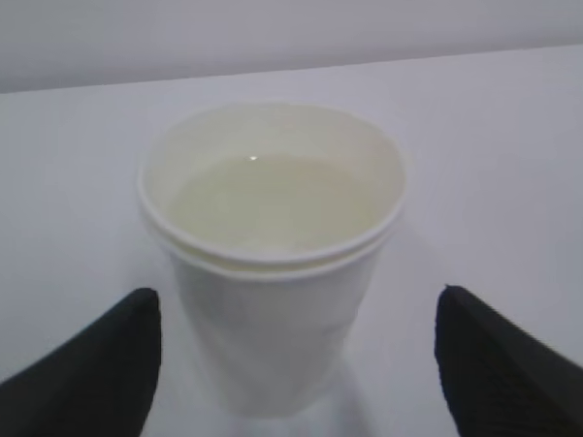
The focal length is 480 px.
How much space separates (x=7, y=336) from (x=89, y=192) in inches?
3.56

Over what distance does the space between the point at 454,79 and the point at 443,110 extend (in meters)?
0.058

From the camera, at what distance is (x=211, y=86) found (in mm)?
353

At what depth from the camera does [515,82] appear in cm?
38.1

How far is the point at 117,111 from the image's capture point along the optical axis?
31.8 centimetres

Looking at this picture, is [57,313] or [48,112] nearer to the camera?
[57,313]

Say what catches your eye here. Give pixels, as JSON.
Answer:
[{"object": "cup", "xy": [271, 301]}]

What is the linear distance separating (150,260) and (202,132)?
0.112m

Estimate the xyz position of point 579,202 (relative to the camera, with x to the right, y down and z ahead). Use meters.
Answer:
(0.157, -0.009, 0.262)

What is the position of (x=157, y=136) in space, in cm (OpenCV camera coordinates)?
(-8.4, -5.2, 29.7)

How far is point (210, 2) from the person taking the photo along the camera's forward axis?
1.154ft

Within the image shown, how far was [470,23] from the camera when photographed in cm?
43.1

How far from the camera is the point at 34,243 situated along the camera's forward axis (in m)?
0.220

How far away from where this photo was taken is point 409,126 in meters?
0.320

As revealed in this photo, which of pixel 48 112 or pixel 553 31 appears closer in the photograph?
pixel 48 112

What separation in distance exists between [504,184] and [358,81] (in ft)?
0.492

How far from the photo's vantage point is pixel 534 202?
0.260 metres

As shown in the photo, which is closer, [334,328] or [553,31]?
[334,328]
